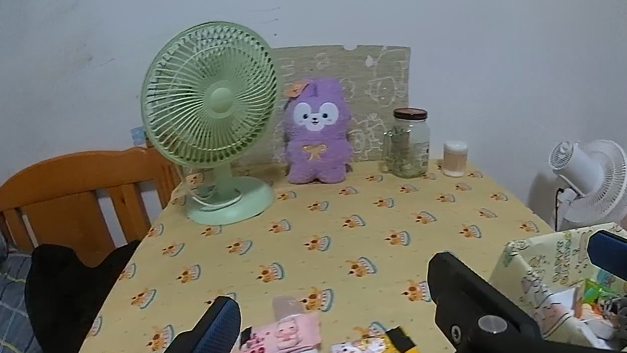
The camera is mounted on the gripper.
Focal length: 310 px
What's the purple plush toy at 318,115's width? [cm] 12.3 cm
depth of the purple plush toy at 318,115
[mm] 592 mm
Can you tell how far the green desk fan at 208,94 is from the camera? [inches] 13.9 in
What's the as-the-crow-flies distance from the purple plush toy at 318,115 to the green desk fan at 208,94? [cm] 26.9 cm
